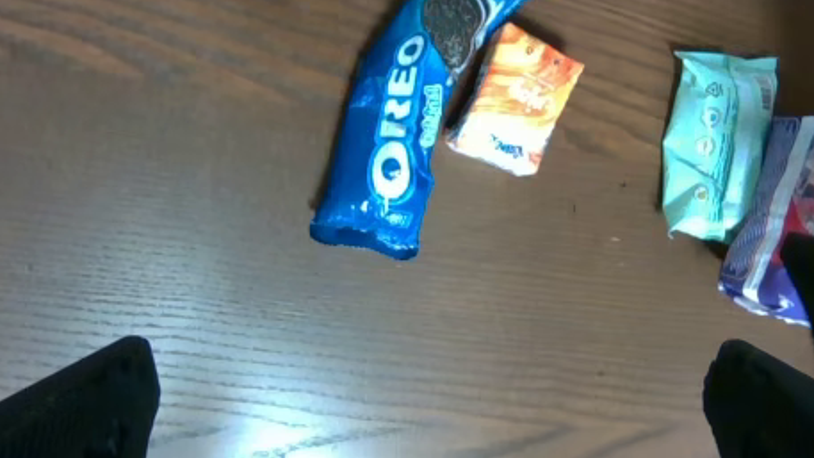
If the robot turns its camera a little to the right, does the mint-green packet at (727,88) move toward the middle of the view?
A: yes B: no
A: yes
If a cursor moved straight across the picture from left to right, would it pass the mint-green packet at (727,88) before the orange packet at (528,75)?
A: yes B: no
B: no
